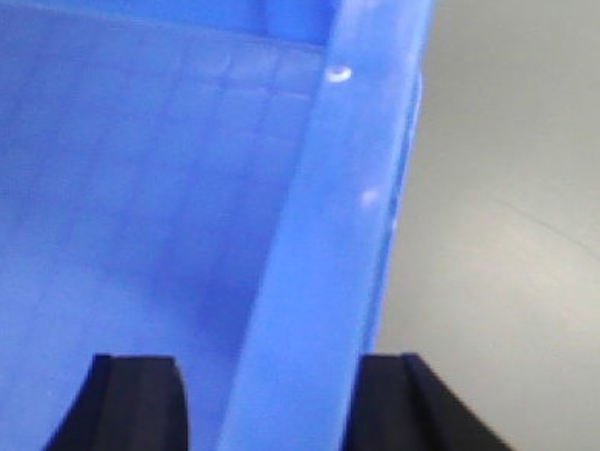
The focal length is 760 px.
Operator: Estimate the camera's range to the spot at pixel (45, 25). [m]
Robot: 0.329 meters
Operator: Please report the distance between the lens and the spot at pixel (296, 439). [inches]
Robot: 4.3 inches
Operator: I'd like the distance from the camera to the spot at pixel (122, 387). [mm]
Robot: 101 millimeters
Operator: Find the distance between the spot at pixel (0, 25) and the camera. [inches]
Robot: 13.0 inches
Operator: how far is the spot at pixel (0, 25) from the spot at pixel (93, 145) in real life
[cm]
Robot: 7.8 centimeters
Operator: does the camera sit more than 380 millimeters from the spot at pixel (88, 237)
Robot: nope
